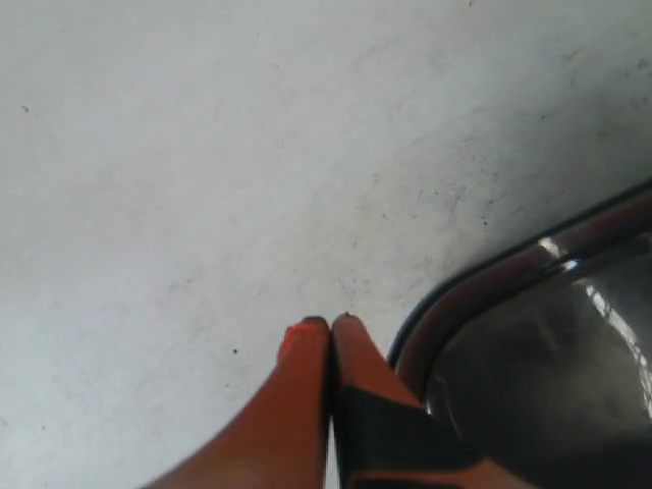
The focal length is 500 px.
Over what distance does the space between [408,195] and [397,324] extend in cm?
5.3

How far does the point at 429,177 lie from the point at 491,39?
61 millimetres

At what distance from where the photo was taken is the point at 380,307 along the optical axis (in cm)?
20.3

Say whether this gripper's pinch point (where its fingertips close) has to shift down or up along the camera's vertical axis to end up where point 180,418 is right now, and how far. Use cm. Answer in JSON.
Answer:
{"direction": "down", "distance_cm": 4.8}

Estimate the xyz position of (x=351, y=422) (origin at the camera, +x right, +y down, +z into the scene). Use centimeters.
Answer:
(0.4, 3.0, 7.5)

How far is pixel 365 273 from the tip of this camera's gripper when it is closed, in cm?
8.6

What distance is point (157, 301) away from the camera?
207 mm

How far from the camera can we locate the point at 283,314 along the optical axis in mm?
205

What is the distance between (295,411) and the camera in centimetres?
7.7

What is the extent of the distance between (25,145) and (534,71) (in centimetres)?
21.0

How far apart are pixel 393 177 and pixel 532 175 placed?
0.055 m

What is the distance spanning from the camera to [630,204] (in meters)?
0.195

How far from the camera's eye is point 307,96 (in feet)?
0.679

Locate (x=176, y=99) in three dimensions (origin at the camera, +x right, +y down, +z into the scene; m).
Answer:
(-0.061, -0.051, 0.209)

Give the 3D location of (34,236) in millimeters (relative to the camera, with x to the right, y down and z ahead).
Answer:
(-120, 6, 209)

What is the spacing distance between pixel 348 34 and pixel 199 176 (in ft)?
0.279

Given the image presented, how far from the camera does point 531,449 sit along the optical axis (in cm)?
19.8

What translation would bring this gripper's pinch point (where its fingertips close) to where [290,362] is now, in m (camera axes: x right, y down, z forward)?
(-0.008, -0.006, -0.027)

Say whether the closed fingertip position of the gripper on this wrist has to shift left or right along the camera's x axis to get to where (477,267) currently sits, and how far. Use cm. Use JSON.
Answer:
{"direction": "right", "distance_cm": 6.0}

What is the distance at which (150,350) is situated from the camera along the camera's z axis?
0.206 m

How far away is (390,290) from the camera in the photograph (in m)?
0.203

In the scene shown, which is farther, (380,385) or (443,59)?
(443,59)

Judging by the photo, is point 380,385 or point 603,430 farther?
point 603,430

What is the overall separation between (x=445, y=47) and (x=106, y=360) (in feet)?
0.617

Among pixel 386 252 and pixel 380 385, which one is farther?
pixel 386 252
